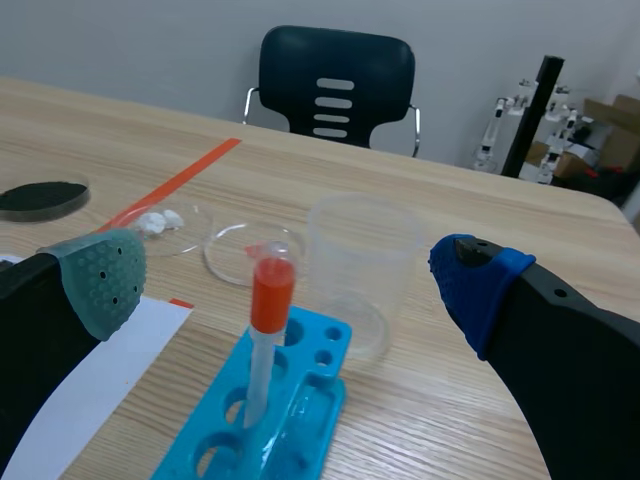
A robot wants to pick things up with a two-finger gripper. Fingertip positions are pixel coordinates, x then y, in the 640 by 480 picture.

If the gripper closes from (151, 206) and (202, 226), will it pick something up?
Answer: No

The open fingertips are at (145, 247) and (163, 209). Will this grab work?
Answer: Yes

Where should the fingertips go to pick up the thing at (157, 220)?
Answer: [[126, 244], [189, 210]]

